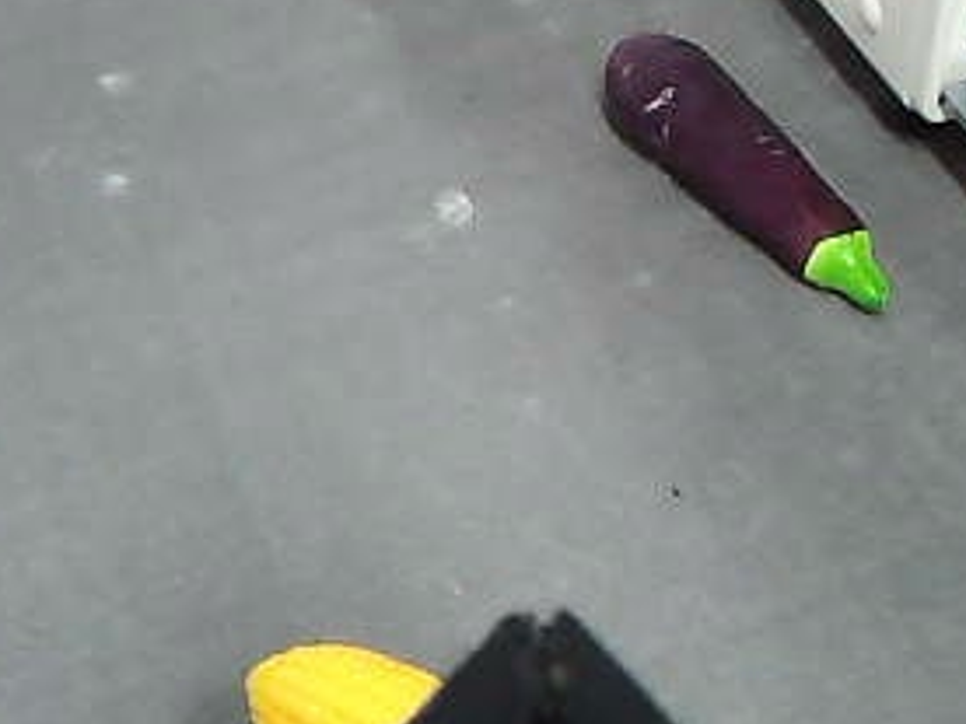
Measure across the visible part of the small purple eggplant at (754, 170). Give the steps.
Actual size: about 3.8 cm
Opposite edges: (716, 209), (785, 140)
Size in the image = sqrt((785 - 716)^2 + (209 - 140)^2) = 98 px
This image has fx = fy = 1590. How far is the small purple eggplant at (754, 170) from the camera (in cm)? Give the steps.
Depth = focal length * actual size / size in the image = 1590 * 3.8 / 98 = 61.7 cm
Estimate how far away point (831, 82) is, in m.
0.692
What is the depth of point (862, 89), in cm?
68.9
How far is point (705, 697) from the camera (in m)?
0.498
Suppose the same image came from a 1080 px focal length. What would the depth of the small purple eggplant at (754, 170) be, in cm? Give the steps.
Depth = focal length * actual size / size in the image = 1080 * 3.8 / 98 = 41.9 cm
